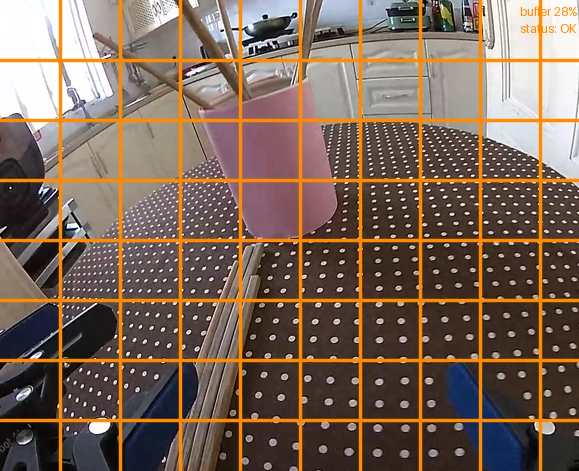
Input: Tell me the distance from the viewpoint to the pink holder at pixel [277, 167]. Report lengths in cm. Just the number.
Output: 20.4
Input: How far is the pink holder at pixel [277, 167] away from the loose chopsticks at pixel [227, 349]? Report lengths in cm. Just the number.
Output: 11.7
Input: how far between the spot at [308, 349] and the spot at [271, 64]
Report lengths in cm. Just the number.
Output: 184.6
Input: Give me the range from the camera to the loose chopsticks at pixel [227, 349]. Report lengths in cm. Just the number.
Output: 16.0
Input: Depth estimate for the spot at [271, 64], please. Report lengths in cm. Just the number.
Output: 165.8
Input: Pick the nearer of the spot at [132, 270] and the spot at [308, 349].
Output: spot at [308, 349]
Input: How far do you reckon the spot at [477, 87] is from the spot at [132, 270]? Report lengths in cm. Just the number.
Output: 173.9
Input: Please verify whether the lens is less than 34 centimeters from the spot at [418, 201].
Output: yes
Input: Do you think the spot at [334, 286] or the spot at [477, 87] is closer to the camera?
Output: spot at [334, 286]
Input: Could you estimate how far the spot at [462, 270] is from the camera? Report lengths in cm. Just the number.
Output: 17.0
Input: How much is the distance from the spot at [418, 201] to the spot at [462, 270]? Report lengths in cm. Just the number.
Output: 8.2
